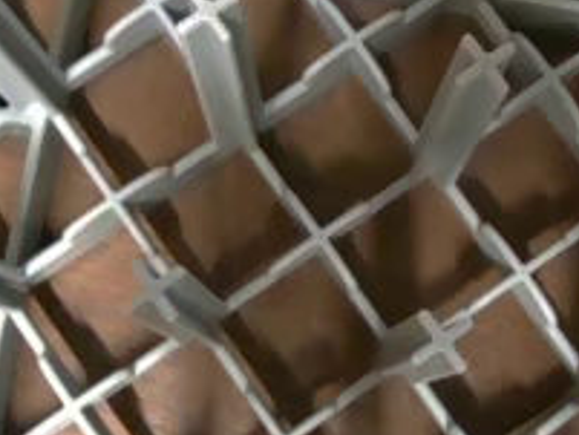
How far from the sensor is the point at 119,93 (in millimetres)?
275

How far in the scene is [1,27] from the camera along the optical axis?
21.8 cm

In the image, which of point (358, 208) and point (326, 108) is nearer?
point (358, 208)

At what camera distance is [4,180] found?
27.0cm

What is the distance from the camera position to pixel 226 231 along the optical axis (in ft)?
0.874

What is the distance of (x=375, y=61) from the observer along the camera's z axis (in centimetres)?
25.6

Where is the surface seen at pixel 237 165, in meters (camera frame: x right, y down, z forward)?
(-0.014, -0.014, 0.270)

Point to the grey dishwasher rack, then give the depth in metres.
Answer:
[306,318], 0.261 metres

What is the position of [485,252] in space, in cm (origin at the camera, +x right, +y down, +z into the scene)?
(5.6, 1.0, 26.2)

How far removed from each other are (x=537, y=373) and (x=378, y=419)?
4.7cm

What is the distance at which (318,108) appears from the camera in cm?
27.3

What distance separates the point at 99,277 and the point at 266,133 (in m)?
0.062

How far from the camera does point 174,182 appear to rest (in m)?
0.260

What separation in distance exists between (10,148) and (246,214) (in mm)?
68

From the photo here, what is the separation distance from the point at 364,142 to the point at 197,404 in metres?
0.088

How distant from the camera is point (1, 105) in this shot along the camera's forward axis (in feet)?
0.894

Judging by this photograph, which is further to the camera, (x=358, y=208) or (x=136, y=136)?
(x=136, y=136)
